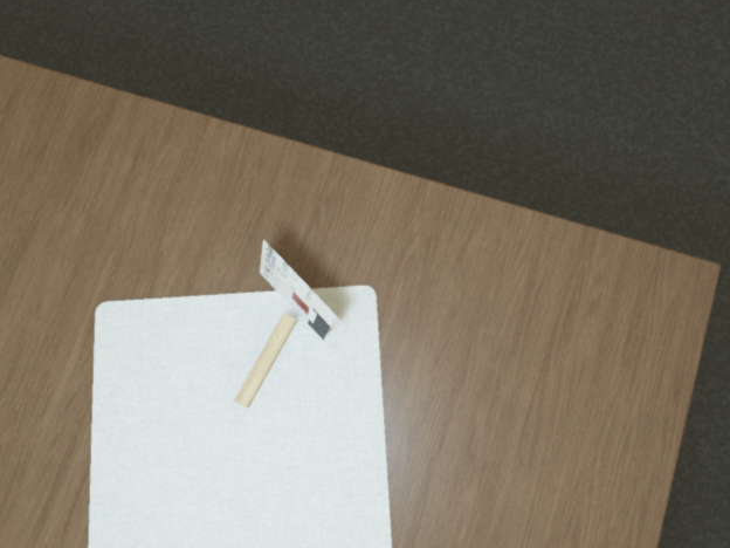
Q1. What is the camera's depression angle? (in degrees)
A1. 80

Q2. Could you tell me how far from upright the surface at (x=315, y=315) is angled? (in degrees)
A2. 20

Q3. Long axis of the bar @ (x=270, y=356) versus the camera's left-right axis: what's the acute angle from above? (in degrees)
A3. 61

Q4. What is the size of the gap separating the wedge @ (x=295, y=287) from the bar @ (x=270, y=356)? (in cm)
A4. 0.4

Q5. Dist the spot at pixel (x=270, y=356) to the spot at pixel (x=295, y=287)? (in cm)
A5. 7.1

